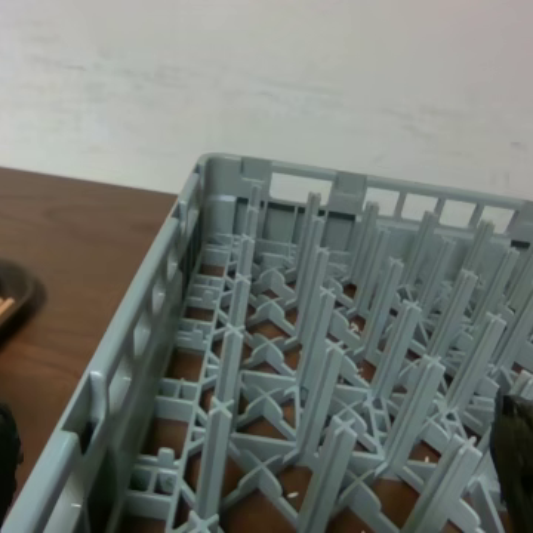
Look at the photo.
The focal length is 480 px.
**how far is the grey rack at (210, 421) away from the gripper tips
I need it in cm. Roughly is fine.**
13

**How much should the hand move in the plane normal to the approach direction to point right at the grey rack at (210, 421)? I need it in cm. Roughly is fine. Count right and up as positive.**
-2, -8

